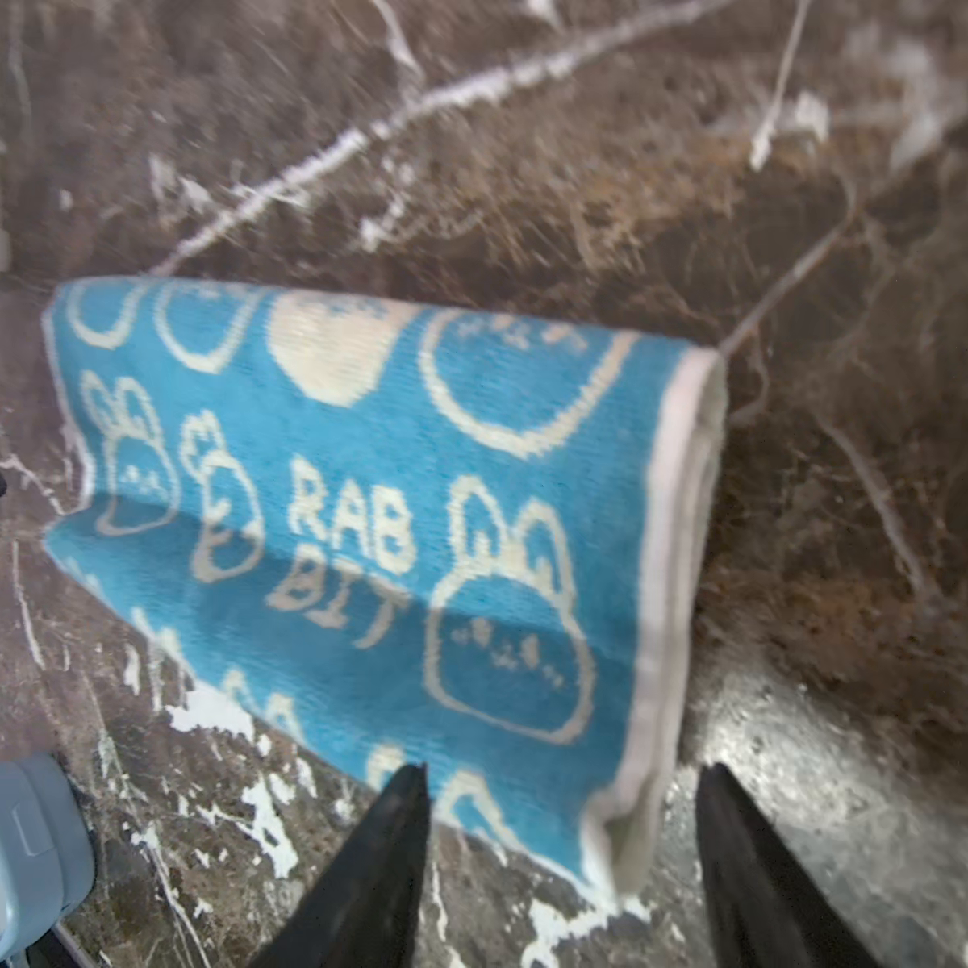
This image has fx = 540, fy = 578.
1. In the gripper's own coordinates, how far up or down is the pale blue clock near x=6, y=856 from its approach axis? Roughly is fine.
8 in down
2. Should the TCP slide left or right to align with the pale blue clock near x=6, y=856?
Left
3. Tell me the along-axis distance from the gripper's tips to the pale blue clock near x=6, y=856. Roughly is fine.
5 in
